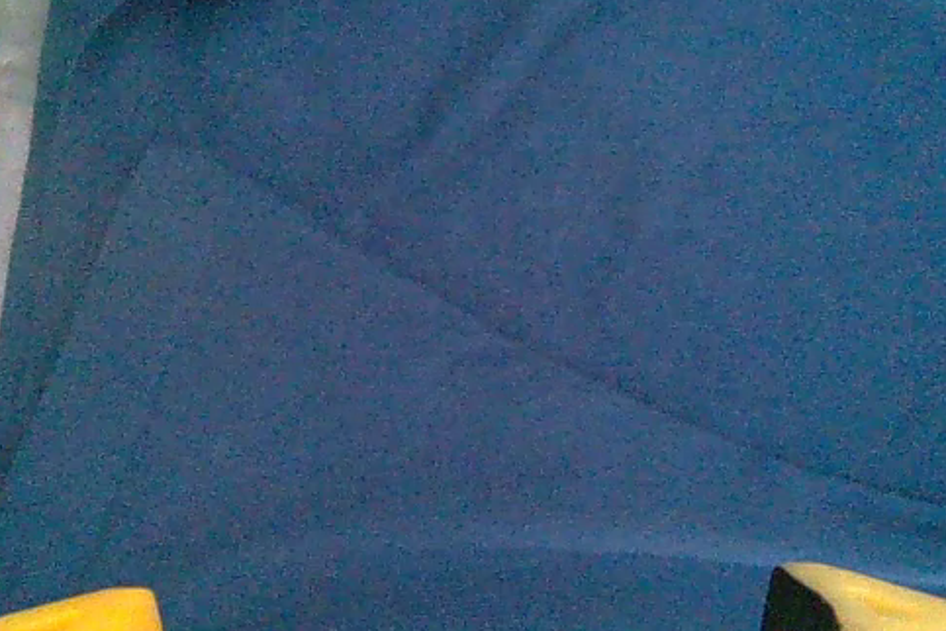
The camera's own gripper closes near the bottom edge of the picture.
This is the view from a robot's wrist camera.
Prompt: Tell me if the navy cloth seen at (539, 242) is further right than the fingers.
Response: Yes

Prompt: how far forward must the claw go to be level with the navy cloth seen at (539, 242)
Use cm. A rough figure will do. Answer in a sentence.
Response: The axial distance from the jaws to the navy cloth seen at (539, 242) is 16 centimetres.

